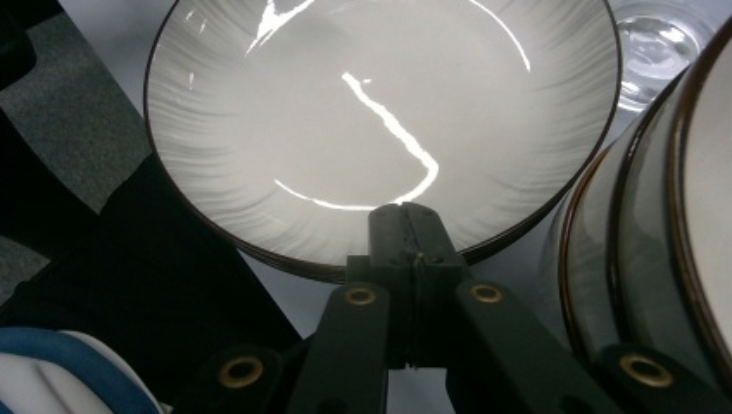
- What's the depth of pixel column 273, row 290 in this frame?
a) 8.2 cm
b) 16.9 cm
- b) 16.9 cm
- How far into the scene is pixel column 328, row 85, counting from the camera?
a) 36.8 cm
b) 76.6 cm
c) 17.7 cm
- c) 17.7 cm
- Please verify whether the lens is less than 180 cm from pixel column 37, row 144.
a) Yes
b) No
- a) Yes
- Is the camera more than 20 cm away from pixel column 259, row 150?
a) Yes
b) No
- b) No
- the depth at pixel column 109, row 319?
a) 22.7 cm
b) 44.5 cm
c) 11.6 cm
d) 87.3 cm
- a) 22.7 cm
